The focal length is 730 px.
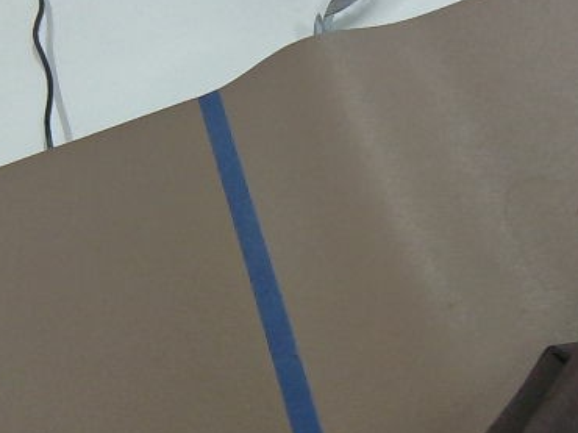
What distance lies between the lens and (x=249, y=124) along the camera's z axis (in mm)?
317

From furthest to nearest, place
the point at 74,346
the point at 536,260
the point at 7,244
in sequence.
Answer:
the point at 7,244 → the point at 74,346 → the point at 536,260

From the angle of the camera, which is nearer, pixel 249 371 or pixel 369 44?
pixel 249 371

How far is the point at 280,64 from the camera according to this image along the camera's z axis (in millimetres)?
327

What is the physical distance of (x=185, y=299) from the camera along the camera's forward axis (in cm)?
28.4

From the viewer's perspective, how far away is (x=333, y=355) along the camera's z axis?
261 mm

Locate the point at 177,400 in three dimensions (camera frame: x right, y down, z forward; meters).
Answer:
(-0.040, 0.067, 0.265)

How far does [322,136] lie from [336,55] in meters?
0.042

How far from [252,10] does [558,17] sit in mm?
236

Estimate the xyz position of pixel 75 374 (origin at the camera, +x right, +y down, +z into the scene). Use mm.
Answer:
(-80, 60, 278)

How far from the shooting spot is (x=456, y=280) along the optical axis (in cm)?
26.5

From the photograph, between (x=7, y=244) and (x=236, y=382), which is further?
(x=7, y=244)

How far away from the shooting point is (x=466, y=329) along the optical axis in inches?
10.06

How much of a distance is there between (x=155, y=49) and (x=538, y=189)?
0.305 m

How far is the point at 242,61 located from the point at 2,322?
0.798ft

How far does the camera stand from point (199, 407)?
0.262 metres

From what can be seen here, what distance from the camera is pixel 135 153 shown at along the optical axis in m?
0.321

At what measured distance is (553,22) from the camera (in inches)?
12.19

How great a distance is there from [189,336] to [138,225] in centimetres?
5.6

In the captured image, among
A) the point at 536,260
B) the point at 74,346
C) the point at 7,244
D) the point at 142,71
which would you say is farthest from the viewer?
the point at 142,71

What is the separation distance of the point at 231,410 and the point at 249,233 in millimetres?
70

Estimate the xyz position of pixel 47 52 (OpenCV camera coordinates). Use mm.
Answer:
(-167, -113, 513)
